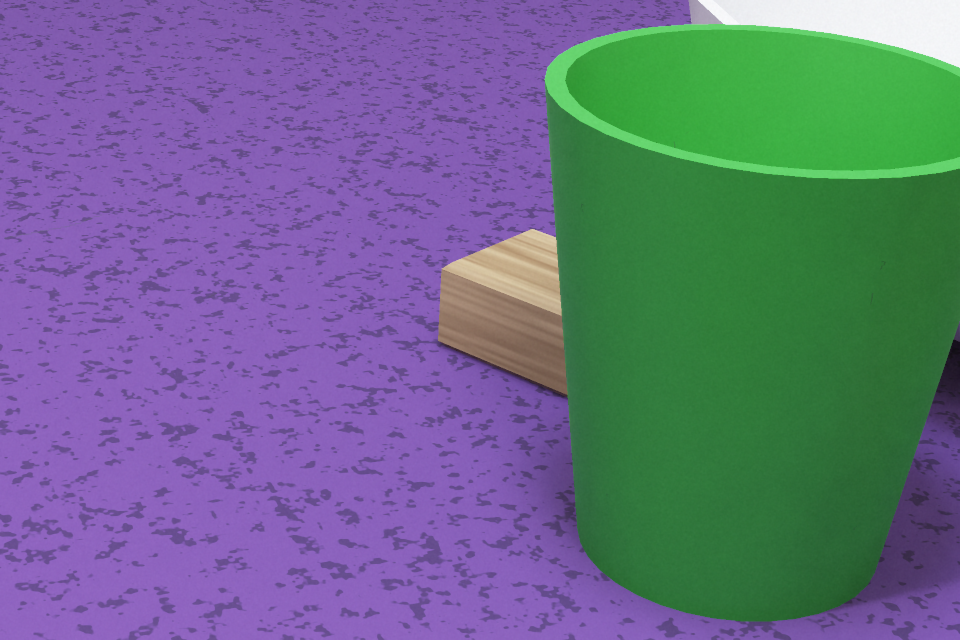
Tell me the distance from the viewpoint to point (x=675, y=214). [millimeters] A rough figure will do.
261 mm.
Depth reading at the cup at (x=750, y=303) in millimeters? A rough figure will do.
264 mm.
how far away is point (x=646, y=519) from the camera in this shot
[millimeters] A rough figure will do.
290 mm.
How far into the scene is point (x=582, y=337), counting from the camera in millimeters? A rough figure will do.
287 mm.
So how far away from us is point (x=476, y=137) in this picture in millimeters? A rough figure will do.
483 mm.
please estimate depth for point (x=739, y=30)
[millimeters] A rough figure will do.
312 mm.
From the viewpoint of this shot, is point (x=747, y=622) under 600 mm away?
Yes.
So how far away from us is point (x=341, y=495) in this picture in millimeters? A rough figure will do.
322 mm.
